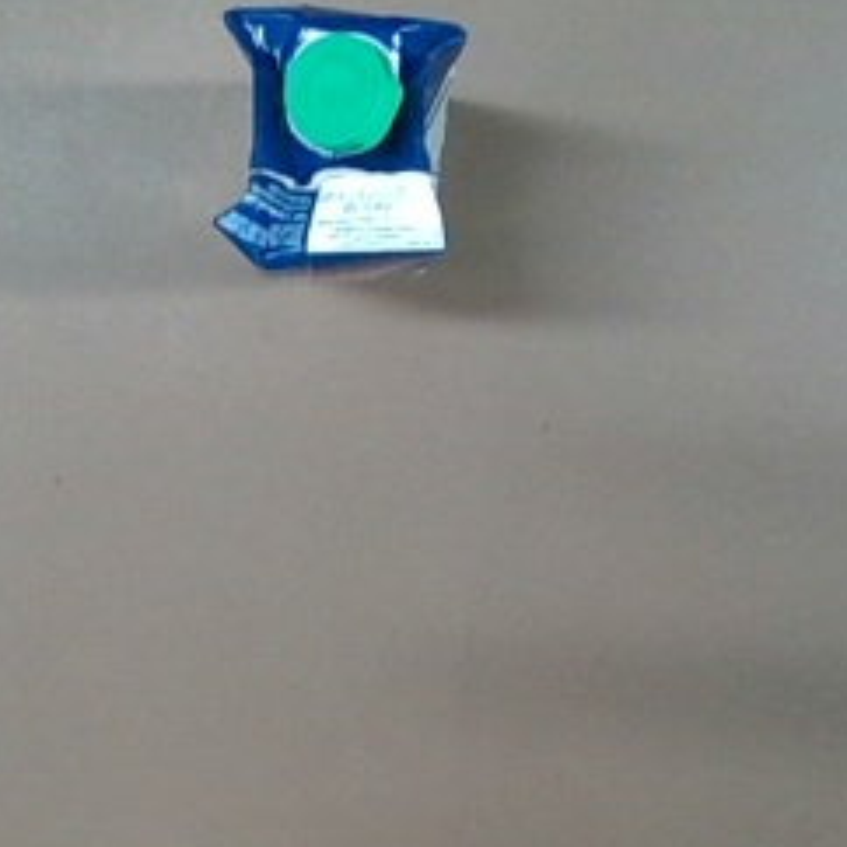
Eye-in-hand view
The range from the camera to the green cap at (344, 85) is 370 millimetres.
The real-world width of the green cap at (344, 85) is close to 32 millimetres.
